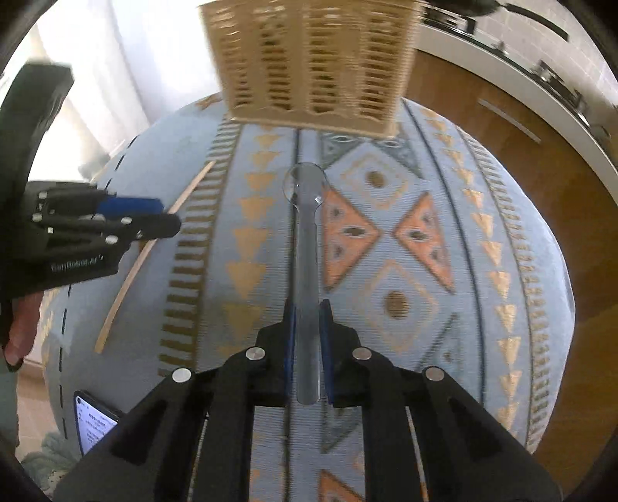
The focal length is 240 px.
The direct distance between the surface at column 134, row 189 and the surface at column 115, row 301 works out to 12.2 cm.
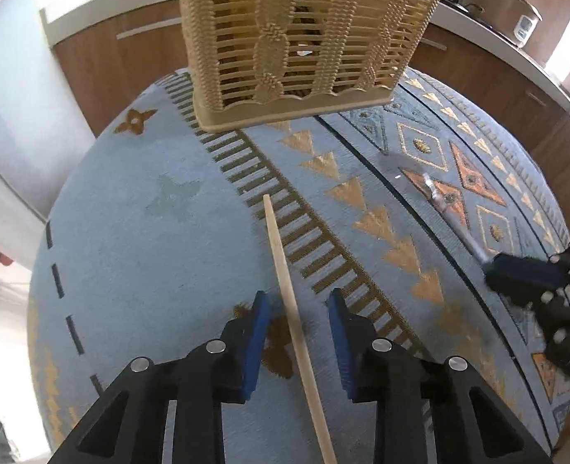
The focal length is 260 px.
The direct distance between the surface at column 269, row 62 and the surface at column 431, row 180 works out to 15.1 cm.
